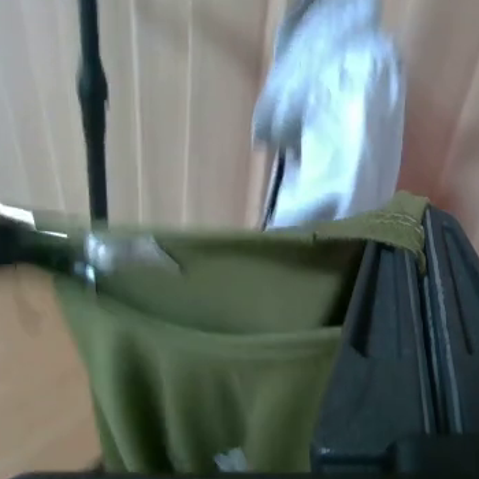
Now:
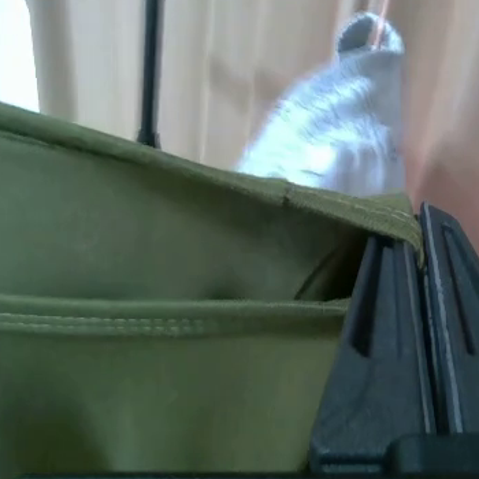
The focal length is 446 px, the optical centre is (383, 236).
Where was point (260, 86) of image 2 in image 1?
[198, 16]
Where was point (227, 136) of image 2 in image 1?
[164, 72]
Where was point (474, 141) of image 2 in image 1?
[422, 65]
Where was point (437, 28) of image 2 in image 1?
out of view
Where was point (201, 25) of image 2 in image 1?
out of view
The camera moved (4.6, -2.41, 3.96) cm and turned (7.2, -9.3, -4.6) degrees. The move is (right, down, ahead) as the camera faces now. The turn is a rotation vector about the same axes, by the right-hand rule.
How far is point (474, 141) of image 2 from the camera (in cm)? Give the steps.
Same point in image 1: (422, 65)
Lens distortion: small
Corrected for the turn = (422, 65) rotated by (-7.2, 9.3, 4.6) degrees = (505, 129)
Disparity in x = 505 − 474 = 31 px
Pixels from centre = 505 − 383 = 122 px
Depth = (focal length × move right − pixels from centre × move ahead) ÷ disparity = (446 × 4.6 − 122 × 3.96) ÷ 31 = (2051.6 − 483.12) ÷ 31 = 1568.48 ÷ 31 = 50.6 cm
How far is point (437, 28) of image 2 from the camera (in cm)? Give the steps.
Same point in image 1: out of view, so can't triangulate
Estimated depth ≈ 48.4 cm
